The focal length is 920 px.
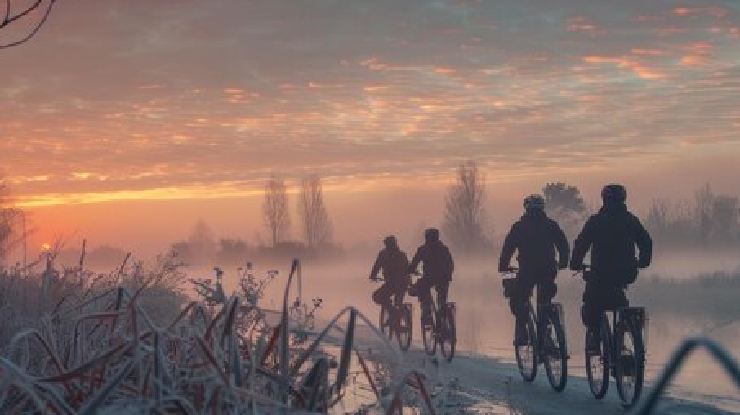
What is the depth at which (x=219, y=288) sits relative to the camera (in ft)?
6.52

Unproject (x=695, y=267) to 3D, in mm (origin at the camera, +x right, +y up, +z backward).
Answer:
(24839, -4537, -72226)

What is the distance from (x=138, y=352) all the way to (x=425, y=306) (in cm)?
1591

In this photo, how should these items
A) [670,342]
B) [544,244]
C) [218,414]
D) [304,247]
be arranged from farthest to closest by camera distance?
[304,247], [670,342], [544,244], [218,414]

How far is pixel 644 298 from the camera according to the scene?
129 feet

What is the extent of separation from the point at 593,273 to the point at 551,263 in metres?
1.42

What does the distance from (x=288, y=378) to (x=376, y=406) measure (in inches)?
10.5

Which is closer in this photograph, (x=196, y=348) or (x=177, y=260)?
(x=196, y=348)

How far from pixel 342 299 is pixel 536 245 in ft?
96.6

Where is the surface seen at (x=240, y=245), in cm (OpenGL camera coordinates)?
(-993, -296, -7028)

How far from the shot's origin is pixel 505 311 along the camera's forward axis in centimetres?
3696

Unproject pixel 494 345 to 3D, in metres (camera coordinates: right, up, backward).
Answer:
(2.70, -3.02, -20.42)

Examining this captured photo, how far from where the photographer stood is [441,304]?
16.6 m

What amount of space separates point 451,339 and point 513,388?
410 centimetres

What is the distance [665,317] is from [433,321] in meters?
16.3

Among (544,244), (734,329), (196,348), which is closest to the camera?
(196,348)

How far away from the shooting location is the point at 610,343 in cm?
1079

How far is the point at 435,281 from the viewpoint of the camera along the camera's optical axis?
668 inches

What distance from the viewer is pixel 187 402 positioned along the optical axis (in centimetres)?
149

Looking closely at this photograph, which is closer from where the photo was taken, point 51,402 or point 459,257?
point 51,402

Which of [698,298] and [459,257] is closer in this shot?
[698,298]

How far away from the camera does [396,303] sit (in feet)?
60.8

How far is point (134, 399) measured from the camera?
1.52 metres
